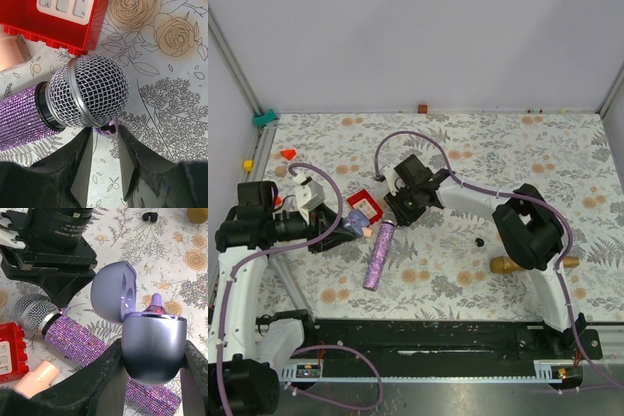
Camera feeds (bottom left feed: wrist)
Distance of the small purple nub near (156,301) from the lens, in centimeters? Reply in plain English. Measured from the camera, the small purple nub near (156,301) is 12.7cm away.
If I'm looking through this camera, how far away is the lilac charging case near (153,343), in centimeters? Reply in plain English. From where the picture was taken, the lilac charging case near (153,343) is about 10.4cm away.
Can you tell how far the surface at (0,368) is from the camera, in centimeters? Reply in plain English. Relative to the camera, the surface at (0,368) sits at a depth of 37.0cm.
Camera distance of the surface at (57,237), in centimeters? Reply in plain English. Measured from the camera, the surface at (57,237) is 28.5cm away.
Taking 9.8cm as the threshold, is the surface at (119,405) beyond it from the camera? yes
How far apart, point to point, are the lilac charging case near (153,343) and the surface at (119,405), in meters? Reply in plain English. The straight-line distance between the lilac charging case near (153,343) and the surface at (119,405) is 0.037m.
